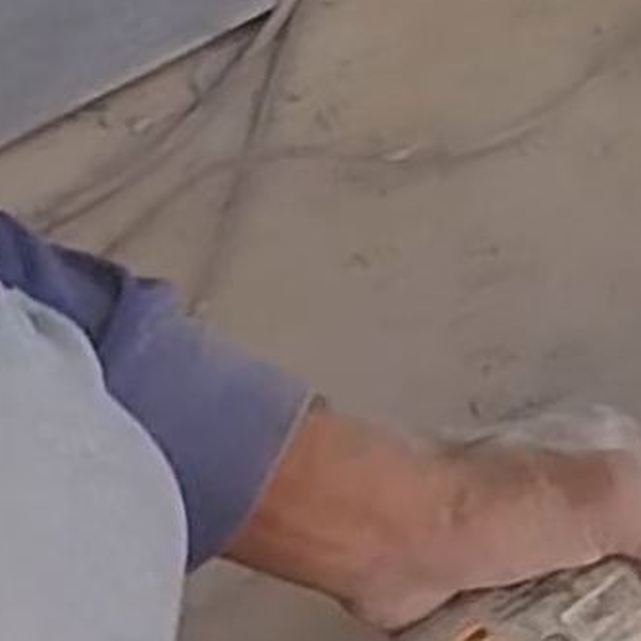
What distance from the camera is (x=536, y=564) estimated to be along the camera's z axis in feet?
1.195

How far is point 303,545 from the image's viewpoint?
37.6 centimetres

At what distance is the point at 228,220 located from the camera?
2.366ft

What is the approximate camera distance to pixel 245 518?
36.9 cm

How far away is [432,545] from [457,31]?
1.625 ft

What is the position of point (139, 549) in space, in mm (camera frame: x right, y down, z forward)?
(-27, 35, 208)

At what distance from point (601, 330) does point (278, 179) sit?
194 mm

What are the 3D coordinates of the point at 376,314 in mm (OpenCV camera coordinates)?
(30, -3, 694)

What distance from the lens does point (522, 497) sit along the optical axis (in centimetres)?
35.8

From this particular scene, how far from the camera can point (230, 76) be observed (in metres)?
0.785

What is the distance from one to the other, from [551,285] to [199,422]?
37.6 centimetres

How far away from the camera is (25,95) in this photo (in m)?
0.740

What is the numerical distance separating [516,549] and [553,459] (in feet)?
0.088

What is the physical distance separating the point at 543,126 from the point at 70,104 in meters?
0.270

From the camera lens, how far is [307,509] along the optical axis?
1.207 ft

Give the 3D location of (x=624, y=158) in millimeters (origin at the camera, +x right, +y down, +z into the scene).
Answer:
(172, -92, 728)

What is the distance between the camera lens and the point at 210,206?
2.374 ft

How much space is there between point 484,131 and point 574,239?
85 millimetres
